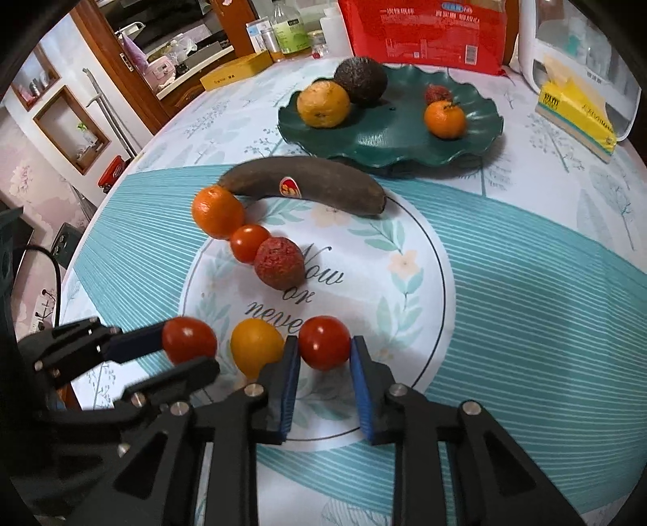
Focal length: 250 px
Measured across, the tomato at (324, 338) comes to 0.025m.
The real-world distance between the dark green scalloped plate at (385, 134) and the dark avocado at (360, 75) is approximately 0.076m.
